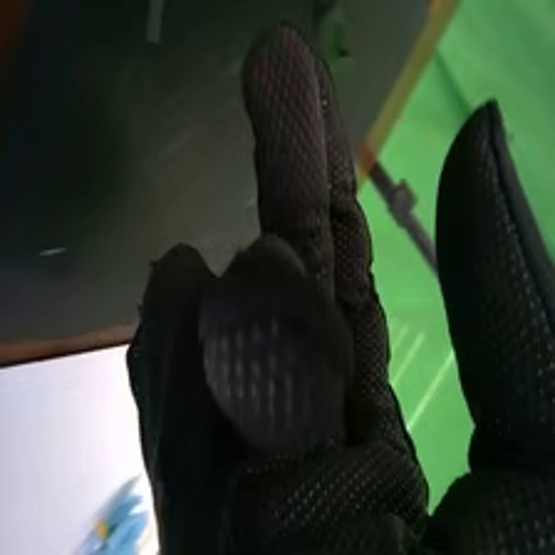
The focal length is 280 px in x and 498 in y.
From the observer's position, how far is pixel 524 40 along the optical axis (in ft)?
3.365

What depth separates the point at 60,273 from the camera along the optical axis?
3.67 inches

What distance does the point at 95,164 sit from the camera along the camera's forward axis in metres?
0.083

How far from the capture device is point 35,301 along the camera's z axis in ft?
0.303

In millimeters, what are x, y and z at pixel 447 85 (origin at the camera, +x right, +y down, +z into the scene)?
(696, -445, 1156)

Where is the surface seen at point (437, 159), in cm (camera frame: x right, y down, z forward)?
(64.9, -26.9, 115.0)

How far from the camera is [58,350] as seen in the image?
10.9 cm

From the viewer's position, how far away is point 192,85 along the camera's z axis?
0.096 metres

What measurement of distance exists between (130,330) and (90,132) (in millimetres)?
73

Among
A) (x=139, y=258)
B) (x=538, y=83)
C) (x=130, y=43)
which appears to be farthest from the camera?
(x=538, y=83)

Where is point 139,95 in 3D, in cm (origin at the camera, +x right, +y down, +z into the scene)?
(-4.2, -3.0, 8.3)

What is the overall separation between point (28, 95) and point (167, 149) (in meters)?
0.040

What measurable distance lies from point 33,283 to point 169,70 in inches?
2.27

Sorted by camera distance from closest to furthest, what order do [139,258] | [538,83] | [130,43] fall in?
[130,43], [139,258], [538,83]

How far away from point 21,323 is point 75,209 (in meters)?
0.032

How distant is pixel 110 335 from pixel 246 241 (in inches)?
3.29

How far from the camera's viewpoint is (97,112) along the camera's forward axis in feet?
0.250

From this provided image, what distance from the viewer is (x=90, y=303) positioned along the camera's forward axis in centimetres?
10.9

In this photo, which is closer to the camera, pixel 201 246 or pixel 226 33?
pixel 226 33

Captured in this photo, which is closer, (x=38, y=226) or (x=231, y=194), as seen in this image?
(x=38, y=226)

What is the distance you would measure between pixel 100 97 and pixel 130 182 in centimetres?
2.2

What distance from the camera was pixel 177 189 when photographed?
4.43 inches

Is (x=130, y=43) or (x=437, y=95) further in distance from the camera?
(x=437, y=95)
